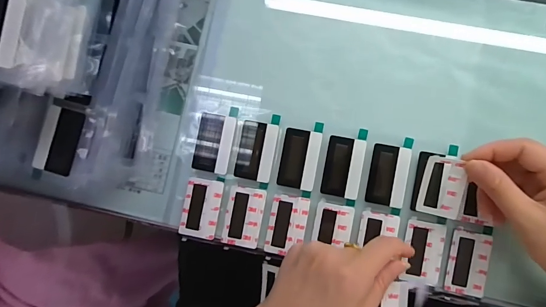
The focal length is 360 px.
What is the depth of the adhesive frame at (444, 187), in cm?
29.6
